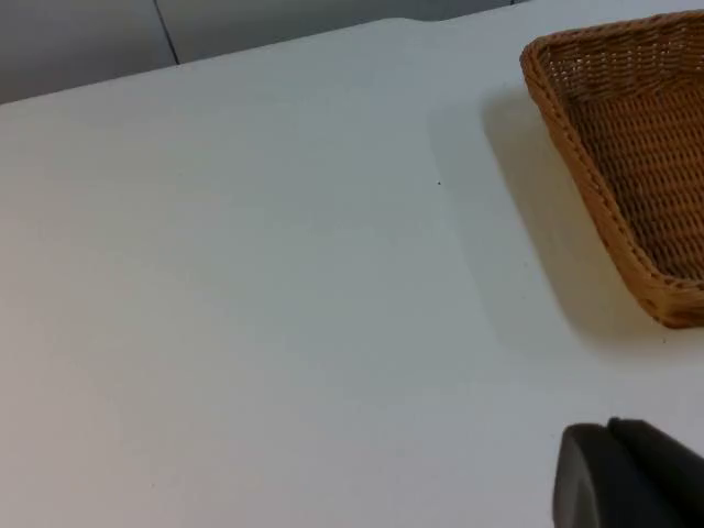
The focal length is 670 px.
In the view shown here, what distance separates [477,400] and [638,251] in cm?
14.2

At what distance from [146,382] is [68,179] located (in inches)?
9.96

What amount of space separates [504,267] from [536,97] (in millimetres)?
146

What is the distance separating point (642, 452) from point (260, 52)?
0.708 meters

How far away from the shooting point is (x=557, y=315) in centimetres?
48.2

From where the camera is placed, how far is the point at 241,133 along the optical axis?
2.140 ft

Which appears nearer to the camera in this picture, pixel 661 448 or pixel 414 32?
pixel 661 448

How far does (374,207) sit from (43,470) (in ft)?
1.029

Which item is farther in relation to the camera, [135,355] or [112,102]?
[112,102]

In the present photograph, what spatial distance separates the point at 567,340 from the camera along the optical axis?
1.537 ft

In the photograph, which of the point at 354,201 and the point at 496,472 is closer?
the point at 496,472

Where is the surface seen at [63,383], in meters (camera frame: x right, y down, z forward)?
(-0.212, 0.078, 0.492)

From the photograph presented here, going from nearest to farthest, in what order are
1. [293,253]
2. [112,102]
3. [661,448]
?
[661,448]
[293,253]
[112,102]

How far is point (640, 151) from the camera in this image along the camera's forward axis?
560mm

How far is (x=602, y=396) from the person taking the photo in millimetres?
439

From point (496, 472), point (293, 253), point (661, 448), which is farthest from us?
point (293, 253)

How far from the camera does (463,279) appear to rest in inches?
20.09

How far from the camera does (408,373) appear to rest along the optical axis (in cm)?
46.5

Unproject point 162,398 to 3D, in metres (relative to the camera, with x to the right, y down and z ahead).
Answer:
(-0.136, 0.086, 0.474)

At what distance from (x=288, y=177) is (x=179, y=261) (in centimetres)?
12.4

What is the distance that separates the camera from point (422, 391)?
0.455m

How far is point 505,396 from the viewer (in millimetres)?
447

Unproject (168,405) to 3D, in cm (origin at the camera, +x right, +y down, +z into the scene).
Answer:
(-13.0, 9.0, 47.0)
